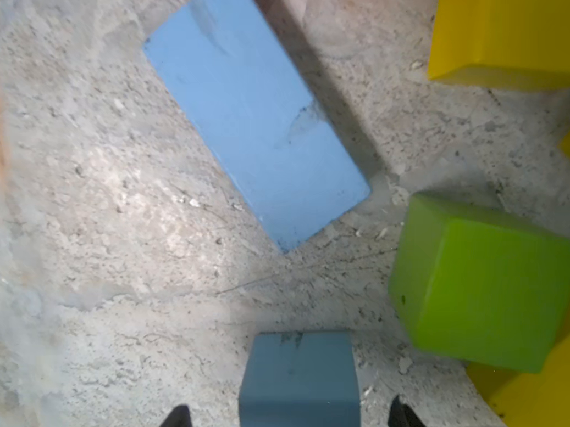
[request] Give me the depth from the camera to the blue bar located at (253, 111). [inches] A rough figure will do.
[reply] 4 in
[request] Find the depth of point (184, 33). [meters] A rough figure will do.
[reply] 0.09 m
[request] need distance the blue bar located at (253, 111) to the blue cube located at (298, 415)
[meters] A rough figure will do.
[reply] 0.07 m
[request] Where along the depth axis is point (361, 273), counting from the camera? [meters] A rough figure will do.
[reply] 0.11 m
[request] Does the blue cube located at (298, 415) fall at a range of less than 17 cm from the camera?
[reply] yes
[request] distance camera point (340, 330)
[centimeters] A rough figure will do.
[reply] 12 cm
